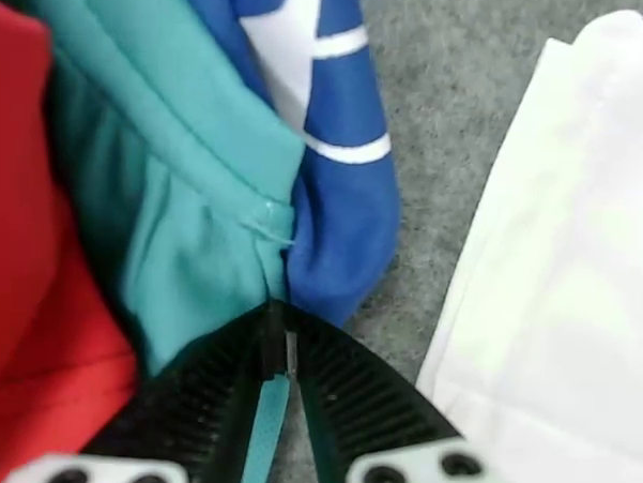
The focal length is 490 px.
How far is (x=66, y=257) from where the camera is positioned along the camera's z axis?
9.5 centimetres

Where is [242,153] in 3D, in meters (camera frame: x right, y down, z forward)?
(-0.014, -0.016, 0.087)

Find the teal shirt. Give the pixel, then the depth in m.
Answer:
(180, 198), 0.094 m

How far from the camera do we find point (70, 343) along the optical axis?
9.3 centimetres

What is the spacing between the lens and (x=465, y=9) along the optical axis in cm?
12.6

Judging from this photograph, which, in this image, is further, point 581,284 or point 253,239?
point 581,284

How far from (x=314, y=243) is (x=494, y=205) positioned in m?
0.055

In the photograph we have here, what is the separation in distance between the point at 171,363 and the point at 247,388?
1.6cm

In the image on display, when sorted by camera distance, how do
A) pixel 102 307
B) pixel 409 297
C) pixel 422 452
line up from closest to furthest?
pixel 422 452 < pixel 102 307 < pixel 409 297

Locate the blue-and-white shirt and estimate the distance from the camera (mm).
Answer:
[339,145], 92 mm

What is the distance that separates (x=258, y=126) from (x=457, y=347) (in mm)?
86

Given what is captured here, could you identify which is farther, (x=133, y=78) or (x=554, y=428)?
(x=554, y=428)

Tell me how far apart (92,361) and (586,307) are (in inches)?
4.95

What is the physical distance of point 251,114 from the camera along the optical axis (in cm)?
8.3

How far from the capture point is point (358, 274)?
0.354ft

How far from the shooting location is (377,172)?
95mm

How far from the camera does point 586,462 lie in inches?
5.63

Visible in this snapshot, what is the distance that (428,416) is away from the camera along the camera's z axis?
3.47 inches

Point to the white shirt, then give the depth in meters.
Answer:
(553, 306), 0.137 meters

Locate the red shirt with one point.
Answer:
(18, 253)

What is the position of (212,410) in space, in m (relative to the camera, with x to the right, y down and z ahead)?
(-0.020, 0.031, 0.088)
